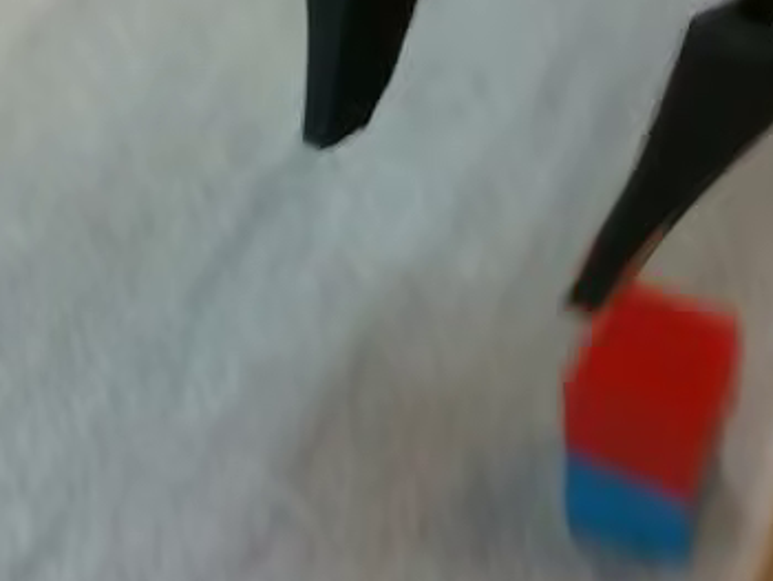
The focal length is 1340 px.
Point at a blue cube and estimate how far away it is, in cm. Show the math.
Pixel: (630, 509)
Edge pixels: (567, 493), (689, 544)
Size in pixels = √((689 - 567)² + (544 - 493)²) = 132 px
Actual size ≈ 3.8 cm
Depth = focal length · actual size / size in pixels = 1340 · 3.8 / 132 = 38.6 cm
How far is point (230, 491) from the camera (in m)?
0.439
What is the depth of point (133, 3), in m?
0.593
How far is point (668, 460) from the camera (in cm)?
36.0
